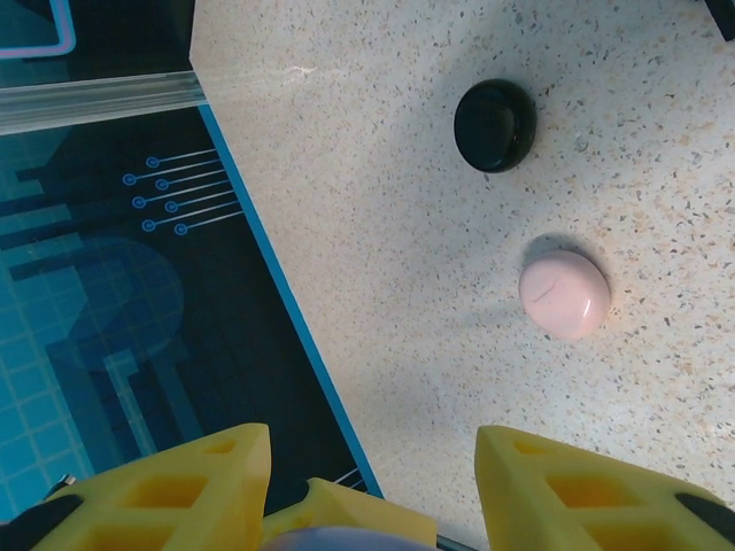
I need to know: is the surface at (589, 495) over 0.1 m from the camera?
Nope.
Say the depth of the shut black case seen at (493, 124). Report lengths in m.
Estimated at 0.235 m.
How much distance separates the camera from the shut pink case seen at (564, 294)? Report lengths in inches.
Close to 9.2 in.
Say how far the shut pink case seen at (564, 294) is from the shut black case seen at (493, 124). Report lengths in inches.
It comes to 3.8 in.
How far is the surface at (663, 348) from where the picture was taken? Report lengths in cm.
It's roughly 21.9 cm from the lens.
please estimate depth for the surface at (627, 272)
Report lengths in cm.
Roughly 22.2 cm from the viewpoint.
